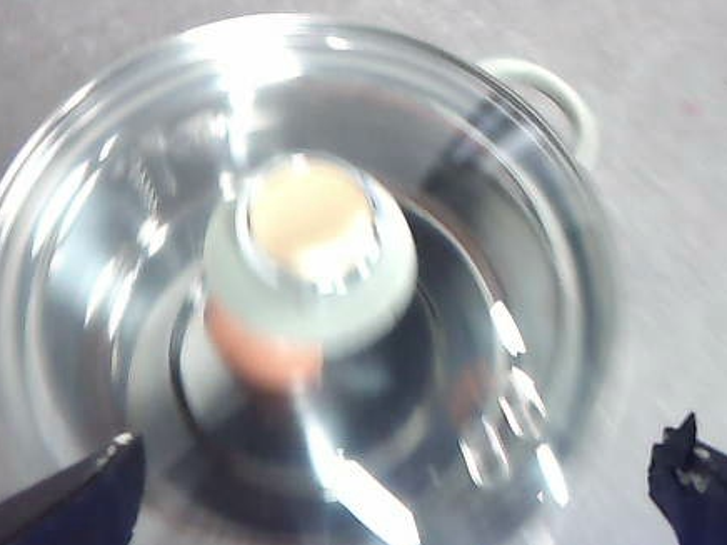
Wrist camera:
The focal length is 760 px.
Taking depth into account, the egg at (260,350) and the point at (706,282) are 31.0 cm apart.
Seen from the camera, the egg at (260,350) lies at a depth of 27.2 cm.
The actual distance between the point at (374,242) and the point at (12,535) is close to 18.7 cm.
The range from the camera to the point at (197,45) is 32.4 cm.
Out of the point at (374,242) and the point at (706,282), closest to the camera is the point at (374,242).
From the viewpoint of this photo, the point at (12,535) is 7.8 cm away.
From the look of it, the point at (137,59) is 32.2 cm from the camera.
